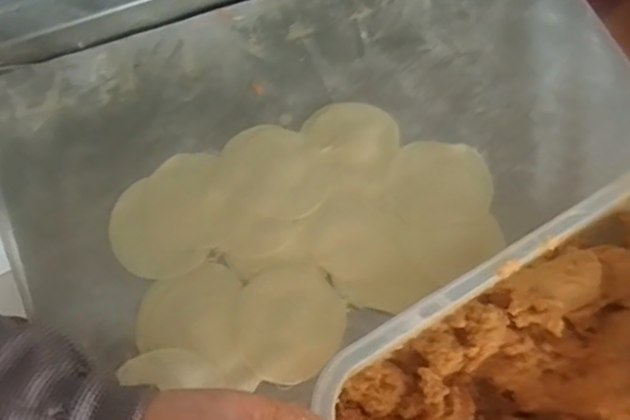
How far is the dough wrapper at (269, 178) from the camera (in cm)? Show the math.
Endpoints: (221, 173), (330, 173)
Physical span: about 9.6 cm
Span in pixels = 330 - 221 = 109 px
Focal length: about 620 px
Depth = focal length * physical span / span in pixels = 620 * 9.6 / 109 = 54.6 cm
